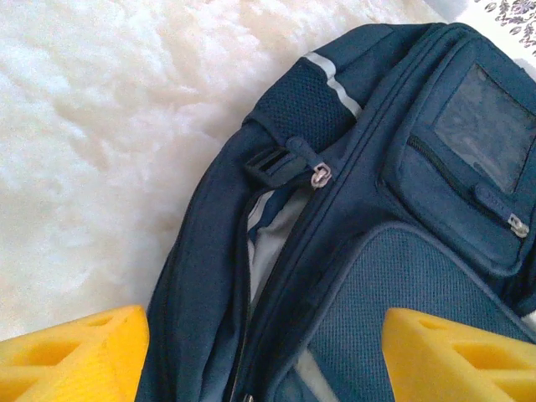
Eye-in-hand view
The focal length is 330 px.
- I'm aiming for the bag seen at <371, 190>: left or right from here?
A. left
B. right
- B.
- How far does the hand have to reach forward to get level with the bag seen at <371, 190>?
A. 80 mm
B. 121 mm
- B.
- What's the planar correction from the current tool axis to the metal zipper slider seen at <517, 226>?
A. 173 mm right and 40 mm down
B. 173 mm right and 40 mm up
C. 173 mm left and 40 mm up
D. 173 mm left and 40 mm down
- A.
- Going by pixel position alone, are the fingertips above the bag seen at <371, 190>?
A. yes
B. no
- B.
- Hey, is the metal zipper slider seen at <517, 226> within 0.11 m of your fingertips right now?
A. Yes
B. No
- B.
